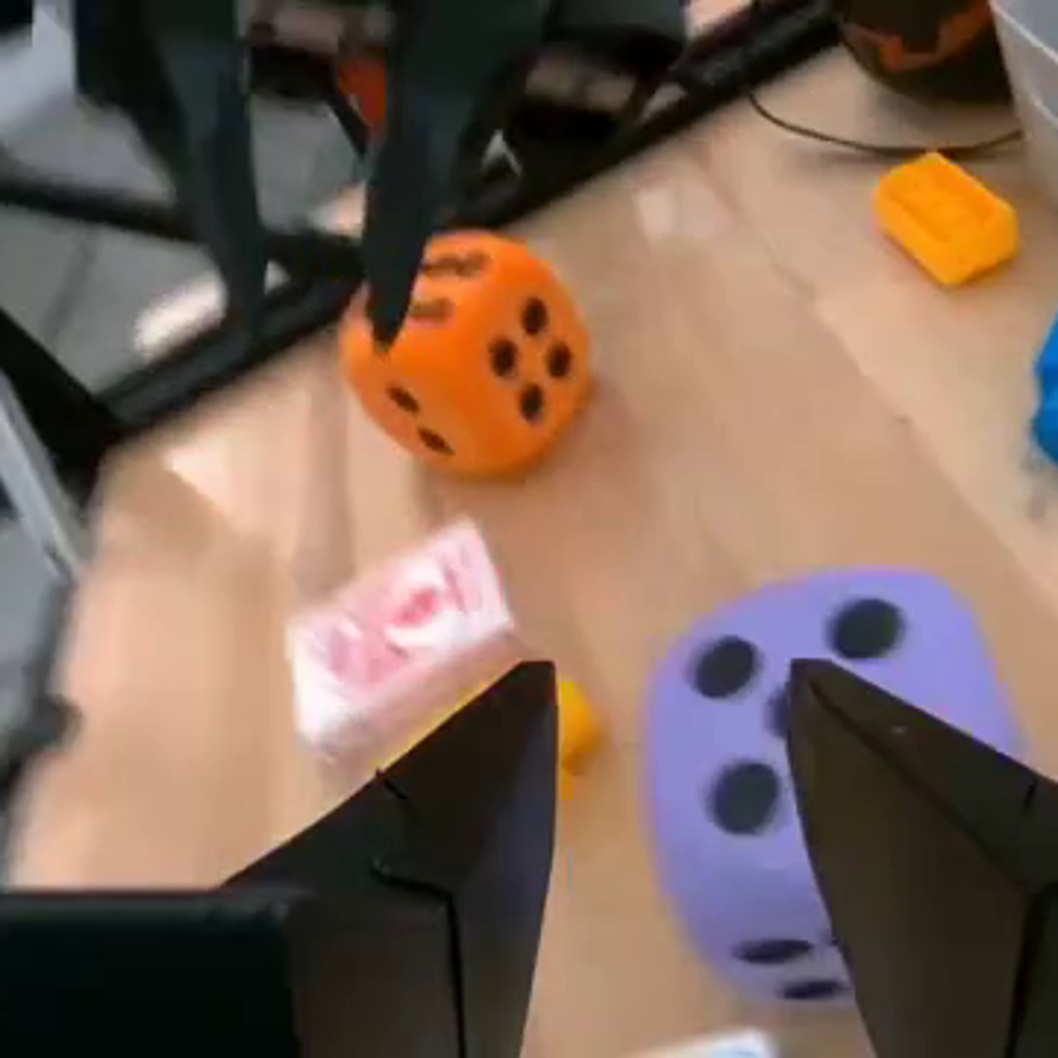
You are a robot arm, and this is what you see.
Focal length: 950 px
Say the depth of the yellow block near 941,216.
(1) 86 mm
(2) 41 mm
(3) 382 mm
(4) 181 mm
Answer:
(3) 382 mm
The yellow block near 941,216 less wide than 20 mm?
(1) Yes
(2) No
Answer:
(2) No
